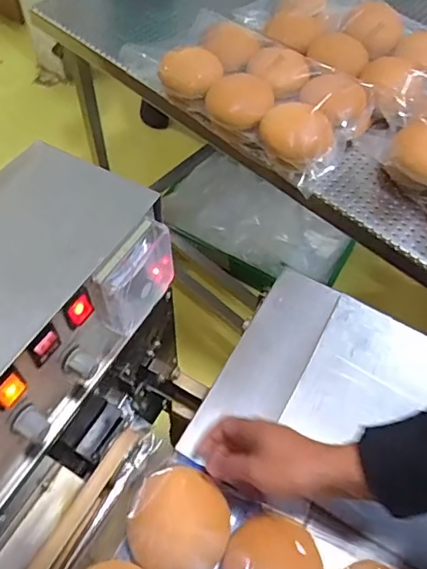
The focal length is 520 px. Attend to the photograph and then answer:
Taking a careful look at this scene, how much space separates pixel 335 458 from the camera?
0.472 m

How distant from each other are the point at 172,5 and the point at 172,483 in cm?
118.1

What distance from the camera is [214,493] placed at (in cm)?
53.5

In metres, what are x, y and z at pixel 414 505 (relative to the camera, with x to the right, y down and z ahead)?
(0.164, 0.178, 0.446)

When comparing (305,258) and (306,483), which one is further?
(305,258)

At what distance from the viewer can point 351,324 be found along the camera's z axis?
2.216 feet

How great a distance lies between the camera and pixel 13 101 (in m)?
2.050

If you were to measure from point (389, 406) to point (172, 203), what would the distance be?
115.6 centimetres

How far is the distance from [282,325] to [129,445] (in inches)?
9.85

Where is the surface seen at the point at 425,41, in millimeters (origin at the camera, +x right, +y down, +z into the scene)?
(351, -402, 822)

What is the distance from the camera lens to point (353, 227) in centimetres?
70.5

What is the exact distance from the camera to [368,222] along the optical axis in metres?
0.698

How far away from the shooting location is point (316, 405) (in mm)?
635

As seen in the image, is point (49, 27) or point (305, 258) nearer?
point (49, 27)

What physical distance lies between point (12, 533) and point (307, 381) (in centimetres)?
34.4

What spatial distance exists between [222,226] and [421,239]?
41.04 inches

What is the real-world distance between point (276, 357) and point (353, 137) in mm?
351

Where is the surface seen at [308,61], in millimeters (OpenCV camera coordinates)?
(142, -333, 746)

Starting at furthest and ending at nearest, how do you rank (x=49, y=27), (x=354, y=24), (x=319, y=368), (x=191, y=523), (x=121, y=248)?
(x=49, y=27) → (x=354, y=24) → (x=319, y=368) → (x=191, y=523) → (x=121, y=248)

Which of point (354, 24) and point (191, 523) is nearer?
point (191, 523)

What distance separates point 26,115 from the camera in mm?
2060

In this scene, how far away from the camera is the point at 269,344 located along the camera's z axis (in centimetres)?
66.3

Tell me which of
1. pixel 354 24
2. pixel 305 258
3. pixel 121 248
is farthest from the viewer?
pixel 305 258
